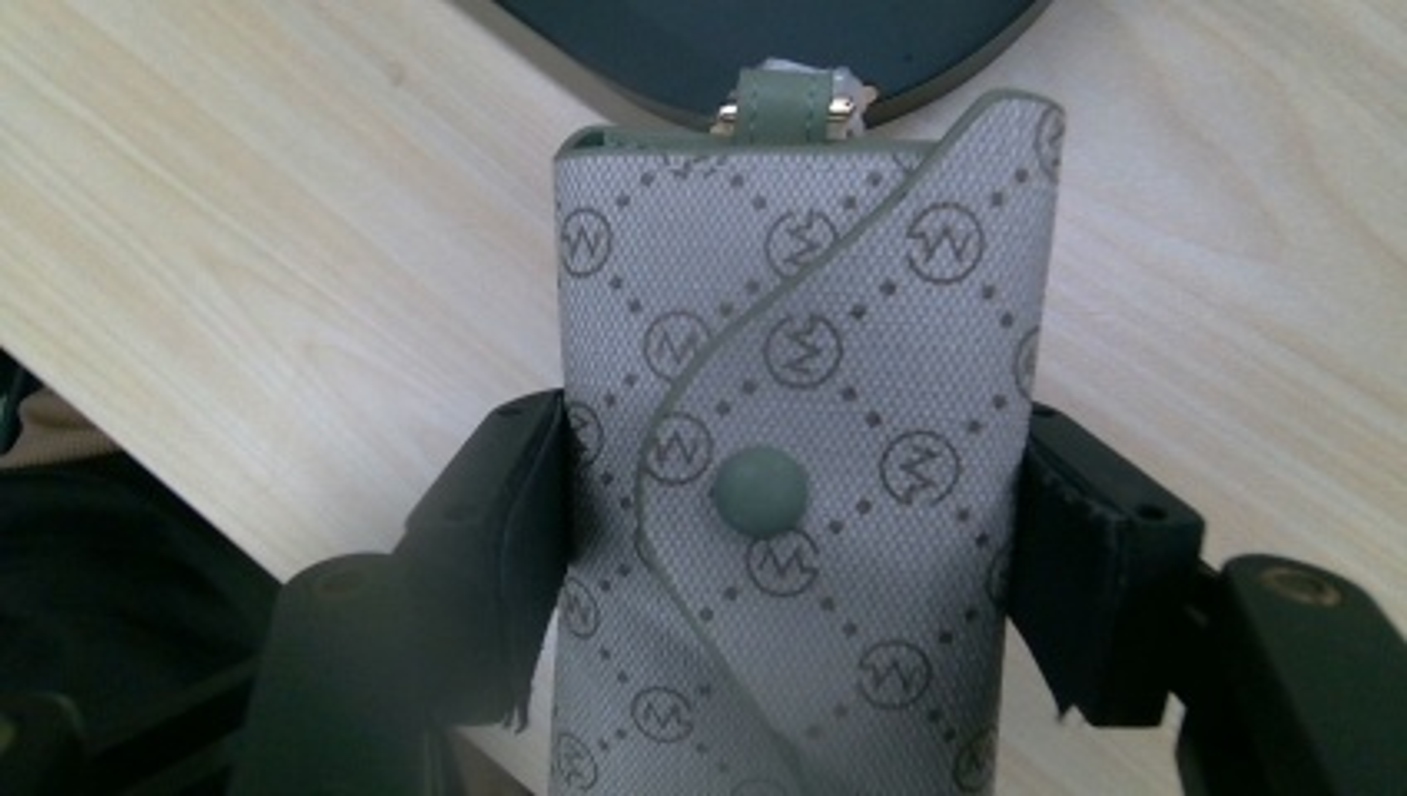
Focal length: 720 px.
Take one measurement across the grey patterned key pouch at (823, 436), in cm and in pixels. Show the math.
Physical size ≈ 5.0 cm
Endpoints: (574, 435), (1022, 438)
Size in pixels = √((1022 - 574)² + (438 - 435)²) = 448 px
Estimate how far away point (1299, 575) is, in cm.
6.4
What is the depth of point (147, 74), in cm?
20.8
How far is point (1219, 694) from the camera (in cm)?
6.3
